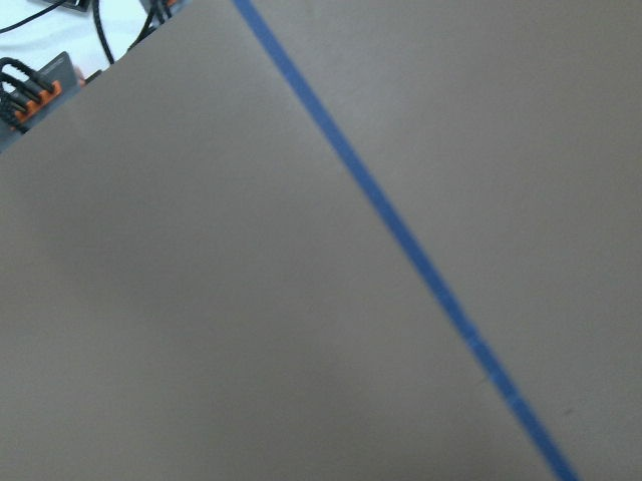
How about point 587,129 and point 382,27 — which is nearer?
point 587,129

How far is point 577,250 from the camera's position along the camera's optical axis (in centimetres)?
28.0

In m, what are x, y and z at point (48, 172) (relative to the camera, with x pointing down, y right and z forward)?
(-0.047, -0.194, 0.328)

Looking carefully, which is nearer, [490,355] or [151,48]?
[490,355]

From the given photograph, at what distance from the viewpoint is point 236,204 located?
1.012 ft

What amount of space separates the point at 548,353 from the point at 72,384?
0.306 m

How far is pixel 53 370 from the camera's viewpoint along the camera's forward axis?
1.029ft

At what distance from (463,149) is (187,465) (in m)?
0.268

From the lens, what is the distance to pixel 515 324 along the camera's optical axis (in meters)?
0.280

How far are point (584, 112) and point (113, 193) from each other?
31.2 centimetres

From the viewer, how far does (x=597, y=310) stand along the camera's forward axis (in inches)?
10.84

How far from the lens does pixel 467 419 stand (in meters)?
0.278

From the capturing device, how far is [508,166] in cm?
28.9

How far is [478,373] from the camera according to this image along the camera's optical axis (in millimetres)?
280

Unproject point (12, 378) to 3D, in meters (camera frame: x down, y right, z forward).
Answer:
(0.096, -0.213, 0.317)

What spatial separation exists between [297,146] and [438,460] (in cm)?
21.5

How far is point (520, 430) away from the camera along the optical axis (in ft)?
0.899

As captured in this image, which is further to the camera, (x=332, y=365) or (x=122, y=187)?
(x=122, y=187)

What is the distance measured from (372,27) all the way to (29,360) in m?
0.324

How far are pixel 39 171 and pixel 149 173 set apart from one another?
0.083 metres

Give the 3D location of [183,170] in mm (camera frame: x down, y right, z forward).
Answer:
(-46, -95, 315)
